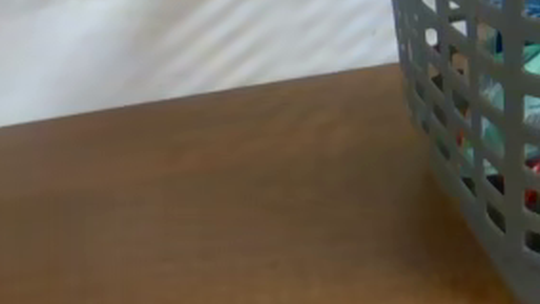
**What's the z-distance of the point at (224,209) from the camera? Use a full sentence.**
The scene depth at the point at (224,209) is 43.9 centimetres.

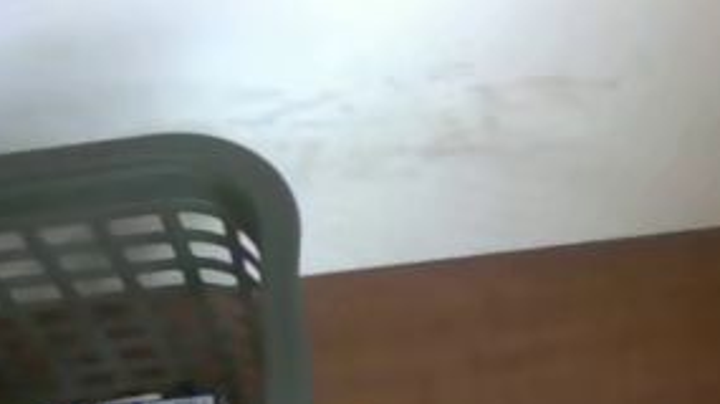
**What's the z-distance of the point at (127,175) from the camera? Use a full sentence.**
The scene depth at the point at (127,175) is 43.1 centimetres.

